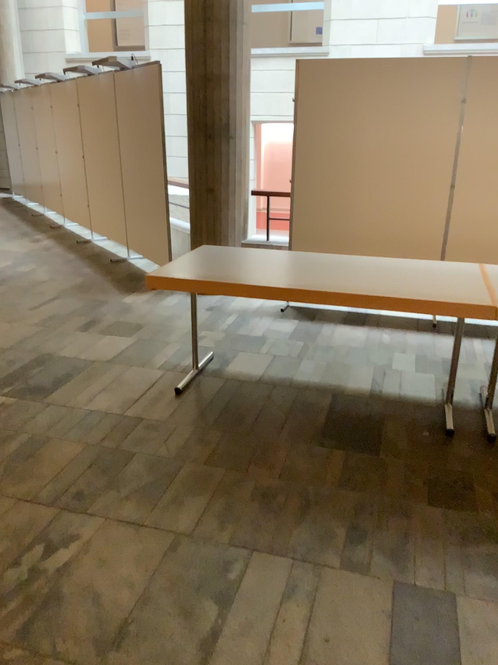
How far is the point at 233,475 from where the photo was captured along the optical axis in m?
2.50

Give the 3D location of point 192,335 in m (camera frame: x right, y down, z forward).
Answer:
(-0.36, 0.03, 3.45)

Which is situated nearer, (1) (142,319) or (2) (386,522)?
(2) (386,522)

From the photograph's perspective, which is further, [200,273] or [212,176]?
[212,176]

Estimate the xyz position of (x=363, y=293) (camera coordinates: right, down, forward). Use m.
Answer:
(0.53, -0.17, 2.62)

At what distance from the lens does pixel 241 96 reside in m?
4.56

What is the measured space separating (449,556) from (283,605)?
671mm

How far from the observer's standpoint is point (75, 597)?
1.85 m

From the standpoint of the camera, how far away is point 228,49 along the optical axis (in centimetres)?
438

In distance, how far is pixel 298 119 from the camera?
4312 millimetres

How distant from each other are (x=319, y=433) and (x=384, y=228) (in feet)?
7.08

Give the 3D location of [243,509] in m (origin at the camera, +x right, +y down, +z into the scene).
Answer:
(-0.03, 0.73, 2.28)

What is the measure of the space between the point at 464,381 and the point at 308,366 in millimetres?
963

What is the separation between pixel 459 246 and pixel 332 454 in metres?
2.38

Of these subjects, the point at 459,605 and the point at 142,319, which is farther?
the point at 142,319

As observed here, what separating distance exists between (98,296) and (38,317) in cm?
66

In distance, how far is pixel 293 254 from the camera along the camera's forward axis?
11.2ft

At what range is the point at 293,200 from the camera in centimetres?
454

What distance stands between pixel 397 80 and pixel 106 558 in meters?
3.70

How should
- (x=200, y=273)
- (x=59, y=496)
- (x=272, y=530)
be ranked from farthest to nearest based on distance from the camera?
1. (x=200, y=273)
2. (x=59, y=496)
3. (x=272, y=530)

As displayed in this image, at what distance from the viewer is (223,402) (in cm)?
316

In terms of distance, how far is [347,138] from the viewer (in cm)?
426

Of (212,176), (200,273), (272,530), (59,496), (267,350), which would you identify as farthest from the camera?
(212,176)
